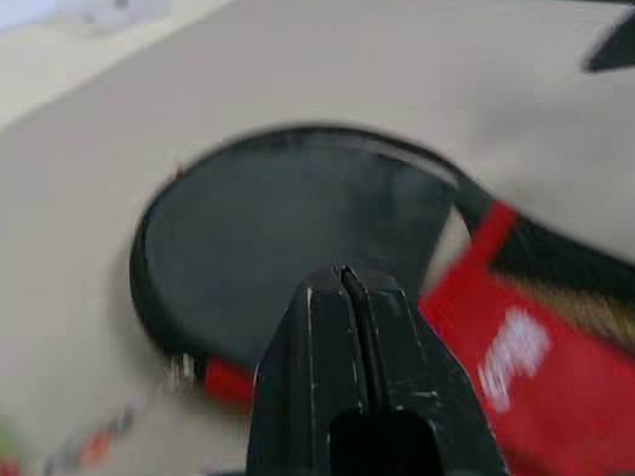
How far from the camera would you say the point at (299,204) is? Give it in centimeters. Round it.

approximately 28 cm

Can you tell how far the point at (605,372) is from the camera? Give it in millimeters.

approximately 176 mm

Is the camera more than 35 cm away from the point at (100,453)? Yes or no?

no

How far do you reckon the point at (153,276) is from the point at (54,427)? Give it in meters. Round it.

approximately 0.08 m

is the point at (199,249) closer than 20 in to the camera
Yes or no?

yes

